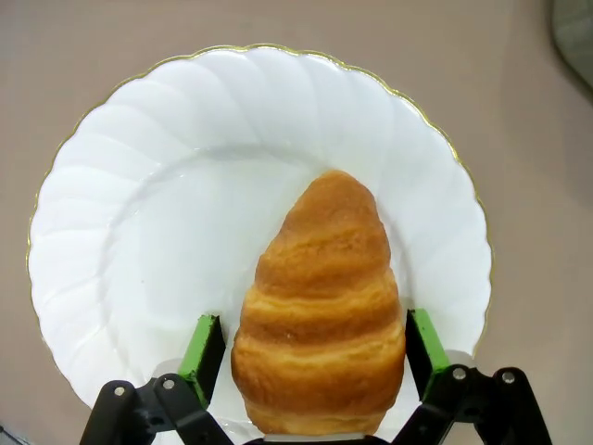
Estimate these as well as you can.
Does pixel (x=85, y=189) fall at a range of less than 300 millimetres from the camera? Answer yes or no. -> yes
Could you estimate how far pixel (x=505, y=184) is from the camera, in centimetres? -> 14.3 centimetres
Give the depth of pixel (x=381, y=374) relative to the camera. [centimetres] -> 10.6 centimetres
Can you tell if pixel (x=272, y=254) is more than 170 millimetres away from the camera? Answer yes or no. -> no
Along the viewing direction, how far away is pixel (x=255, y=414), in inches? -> 4.6 inches
